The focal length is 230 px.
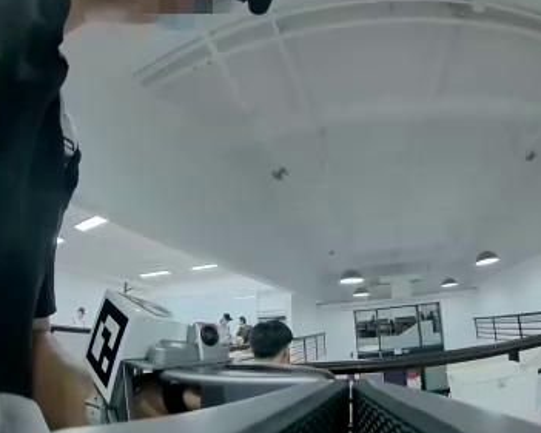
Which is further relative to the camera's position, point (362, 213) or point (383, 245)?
point (383, 245)

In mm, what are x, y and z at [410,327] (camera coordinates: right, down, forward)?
(4540, 3675, 6162)

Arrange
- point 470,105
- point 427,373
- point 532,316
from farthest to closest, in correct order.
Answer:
point 427,373 > point 532,316 > point 470,105

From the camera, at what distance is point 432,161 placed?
10.116 ft

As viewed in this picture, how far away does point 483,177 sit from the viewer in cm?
305.3

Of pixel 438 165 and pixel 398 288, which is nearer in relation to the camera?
pixel 438 165

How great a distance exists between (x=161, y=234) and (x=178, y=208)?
37.8cm

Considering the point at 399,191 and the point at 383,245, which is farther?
the point at 383,245

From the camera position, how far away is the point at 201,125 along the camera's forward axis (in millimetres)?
3023

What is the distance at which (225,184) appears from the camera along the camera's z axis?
3550mm

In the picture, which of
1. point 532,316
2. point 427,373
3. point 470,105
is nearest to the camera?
point 470,105

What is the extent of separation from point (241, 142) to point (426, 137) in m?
2.524

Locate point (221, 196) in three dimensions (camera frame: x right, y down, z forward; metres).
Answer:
(-0.701, -0.288, 3.515)

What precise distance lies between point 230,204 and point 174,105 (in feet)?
5.019

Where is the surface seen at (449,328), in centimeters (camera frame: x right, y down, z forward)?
(572.7, 362.1, 547.2)

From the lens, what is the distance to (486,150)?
2578mm

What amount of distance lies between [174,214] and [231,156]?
114.5 centimetres

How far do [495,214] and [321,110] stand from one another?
15.538 ft

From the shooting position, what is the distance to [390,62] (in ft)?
6.737

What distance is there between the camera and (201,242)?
129.05 inches

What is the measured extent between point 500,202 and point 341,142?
12.630ft

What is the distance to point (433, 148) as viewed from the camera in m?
2.877

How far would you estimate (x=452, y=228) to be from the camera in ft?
14.883
